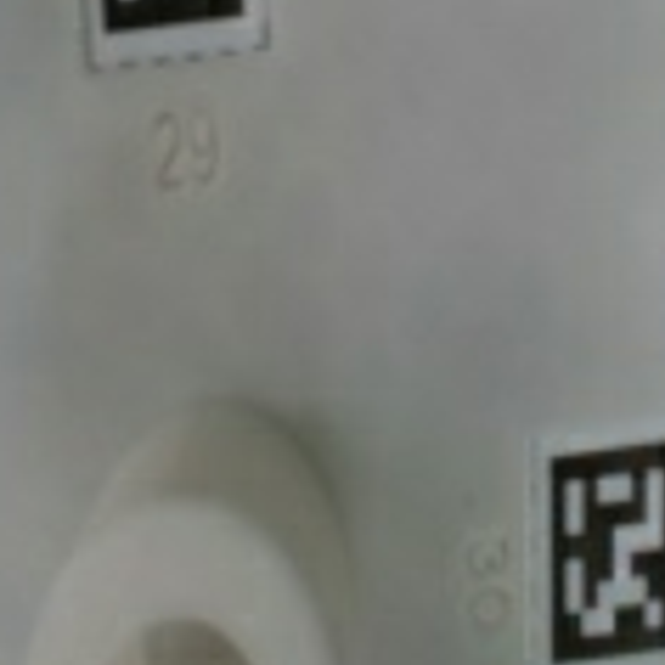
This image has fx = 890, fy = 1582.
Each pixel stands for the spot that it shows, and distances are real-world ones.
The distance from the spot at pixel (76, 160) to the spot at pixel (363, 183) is 42 mm.
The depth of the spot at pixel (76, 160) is 135 mm.
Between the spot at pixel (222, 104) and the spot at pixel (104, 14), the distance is 18 mm.
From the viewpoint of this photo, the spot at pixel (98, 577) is 136 mm away.
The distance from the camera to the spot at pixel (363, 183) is 133 mm.
